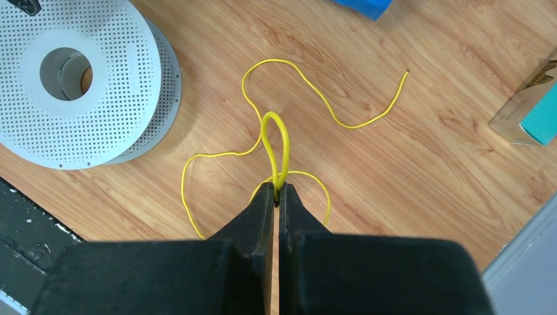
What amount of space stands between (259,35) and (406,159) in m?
0.25

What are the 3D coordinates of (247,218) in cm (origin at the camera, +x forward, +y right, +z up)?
(9.4, -0.9, -2.1)

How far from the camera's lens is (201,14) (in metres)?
0.35

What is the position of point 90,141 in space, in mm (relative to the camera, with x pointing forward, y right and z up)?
(294, -195, 15)

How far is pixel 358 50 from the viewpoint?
0.35 metres

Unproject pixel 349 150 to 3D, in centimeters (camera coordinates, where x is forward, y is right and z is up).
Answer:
(36.2, 9.5, 0.7)

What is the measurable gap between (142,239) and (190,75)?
22.5 centimetres

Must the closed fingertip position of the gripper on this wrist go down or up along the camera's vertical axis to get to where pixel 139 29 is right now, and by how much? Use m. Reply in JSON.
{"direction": "up", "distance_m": 0.147}

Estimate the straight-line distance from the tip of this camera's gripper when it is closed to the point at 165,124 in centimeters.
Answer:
22.6

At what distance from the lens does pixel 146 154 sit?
0.36 metres

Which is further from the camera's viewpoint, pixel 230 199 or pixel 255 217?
pixel 230 199

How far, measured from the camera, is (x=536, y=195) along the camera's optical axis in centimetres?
36.8

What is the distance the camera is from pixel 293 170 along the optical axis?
14.36 inches

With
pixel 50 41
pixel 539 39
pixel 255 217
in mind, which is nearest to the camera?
pixel 255 217

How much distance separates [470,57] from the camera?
0.35 m

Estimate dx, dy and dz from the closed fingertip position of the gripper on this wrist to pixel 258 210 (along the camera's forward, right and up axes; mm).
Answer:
(-47, 0, -2)

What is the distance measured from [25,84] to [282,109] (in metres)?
0.28

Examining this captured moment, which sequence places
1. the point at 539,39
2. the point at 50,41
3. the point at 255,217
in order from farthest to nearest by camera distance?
1. the point at 539,39
2. the point at 50,41
3. the point at 255,217

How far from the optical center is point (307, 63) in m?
0.35

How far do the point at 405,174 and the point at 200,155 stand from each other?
10.47 inches

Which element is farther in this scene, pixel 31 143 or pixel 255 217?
pixel 31 143

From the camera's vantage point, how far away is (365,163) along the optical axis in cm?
36.4

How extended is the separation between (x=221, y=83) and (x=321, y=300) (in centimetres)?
35.0

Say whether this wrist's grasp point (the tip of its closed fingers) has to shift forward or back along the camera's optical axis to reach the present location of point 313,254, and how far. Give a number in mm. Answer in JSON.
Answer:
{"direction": "back", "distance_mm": 116}

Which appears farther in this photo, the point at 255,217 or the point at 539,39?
the point at 539,39

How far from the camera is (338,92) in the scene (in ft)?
1.17

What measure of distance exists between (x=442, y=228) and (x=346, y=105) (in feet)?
0.68
